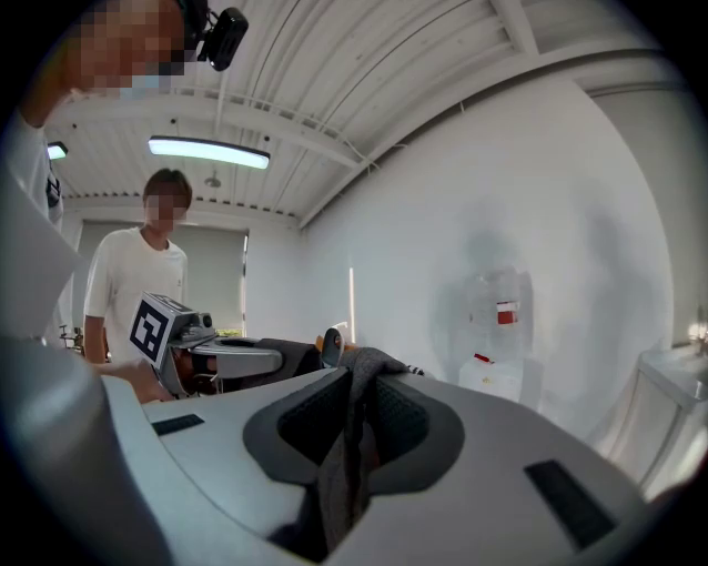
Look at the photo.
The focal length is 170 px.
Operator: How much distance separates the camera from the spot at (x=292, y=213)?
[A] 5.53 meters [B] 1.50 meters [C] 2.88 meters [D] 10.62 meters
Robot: C
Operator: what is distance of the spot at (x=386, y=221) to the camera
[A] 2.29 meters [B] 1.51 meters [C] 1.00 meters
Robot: B
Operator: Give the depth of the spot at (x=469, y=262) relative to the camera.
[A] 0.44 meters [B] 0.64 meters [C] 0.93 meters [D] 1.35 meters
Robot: C
